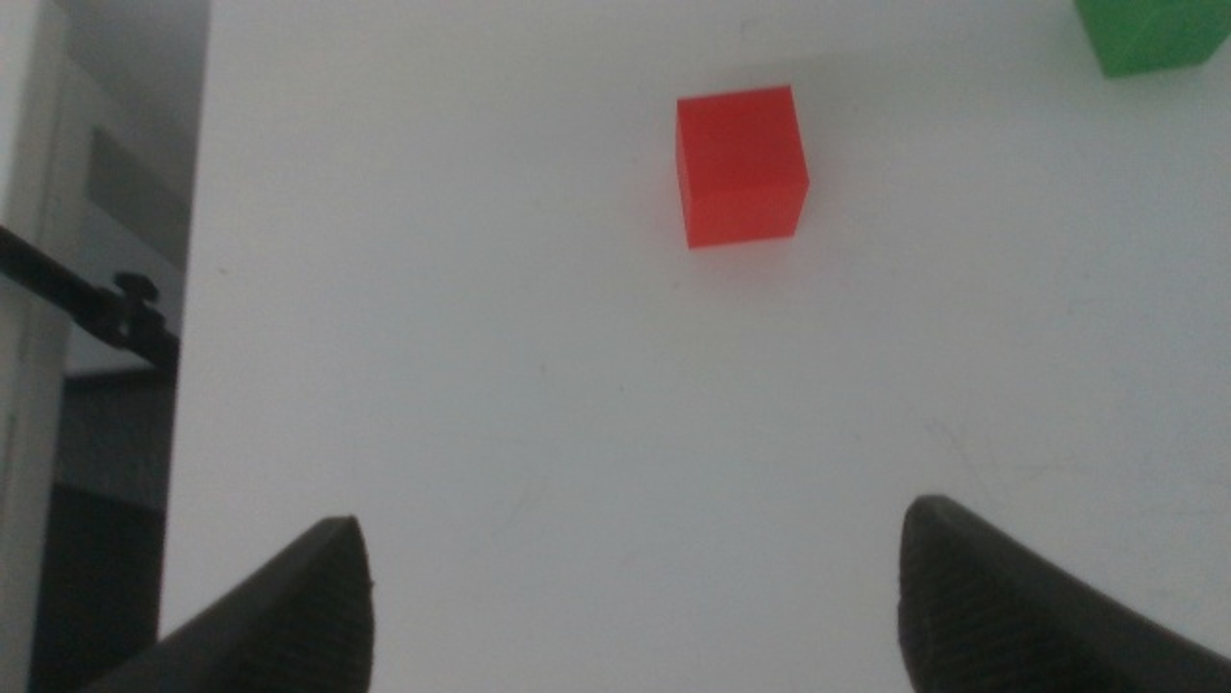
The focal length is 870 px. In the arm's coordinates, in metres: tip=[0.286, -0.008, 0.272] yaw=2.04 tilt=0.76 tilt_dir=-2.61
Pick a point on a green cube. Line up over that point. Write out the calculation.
Green cube: at (1151, 35)
Spot straight below the gripper: (682, 644)
Error right in the image ≈ 0.225 m
Error up in the image ≈ 0.247 m
Image right, in the arm's axes = (cos(yaw), sin(yaw)) = (cos(2.04), sin(2.04)) = (-0.452, 0.892)
Image up, in the arm's axes = (-sin(yaw), cos(yaw)) = (-0.892, -0.452)
Move = error right × image right + error up × image up = 0.225 × (-0.452, 0.892) + 0.247 × (-0.892, -0.452) = (-0.322, 0.089) m
Goal = tip + move = (0.286, -0.008) + (-0.322, 0.089) = (-0.036, 0.081) m
Distance to move = √((-0.322)² + 0.089²) = 0.334 m
Lined up before moving (within 0.02 m)? 0.334 ≥ 0.02, so no
